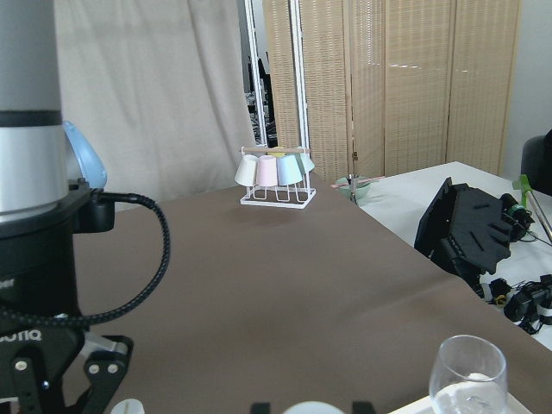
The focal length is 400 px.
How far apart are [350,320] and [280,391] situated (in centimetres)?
20.3

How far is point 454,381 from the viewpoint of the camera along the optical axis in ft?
1.316

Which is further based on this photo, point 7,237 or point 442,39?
point 442,39

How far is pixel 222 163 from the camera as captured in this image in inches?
81.07

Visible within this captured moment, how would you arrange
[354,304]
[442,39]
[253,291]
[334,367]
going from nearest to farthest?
[334,367]
[354,304]
[253,291]
[442,39]

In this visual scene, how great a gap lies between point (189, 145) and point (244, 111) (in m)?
0.323

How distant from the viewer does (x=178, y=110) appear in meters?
1.928

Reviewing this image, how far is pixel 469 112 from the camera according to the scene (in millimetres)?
2361

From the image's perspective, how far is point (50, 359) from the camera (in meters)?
0.223

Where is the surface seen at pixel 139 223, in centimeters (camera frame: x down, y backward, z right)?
(5.8, -128.6, -44.4)

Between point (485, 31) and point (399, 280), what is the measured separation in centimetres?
195.4

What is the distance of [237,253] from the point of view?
1.048 m

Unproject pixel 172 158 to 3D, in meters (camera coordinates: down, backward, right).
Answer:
(-0.237, -1.989, -0.524)

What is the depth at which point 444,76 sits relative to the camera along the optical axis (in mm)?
2256

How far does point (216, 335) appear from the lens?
0.769m

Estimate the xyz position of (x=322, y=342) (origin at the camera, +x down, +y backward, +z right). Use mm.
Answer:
(248, -721, 81)

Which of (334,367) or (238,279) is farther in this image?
(238,279)

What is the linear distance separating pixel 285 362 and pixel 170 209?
82.3 cm

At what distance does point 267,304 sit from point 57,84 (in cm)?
67.7

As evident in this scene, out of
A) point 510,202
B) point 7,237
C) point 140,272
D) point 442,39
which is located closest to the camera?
point 7,237

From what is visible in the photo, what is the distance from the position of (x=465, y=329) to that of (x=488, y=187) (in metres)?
0.908

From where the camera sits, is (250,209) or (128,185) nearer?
(250,209)

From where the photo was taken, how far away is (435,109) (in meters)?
2.318
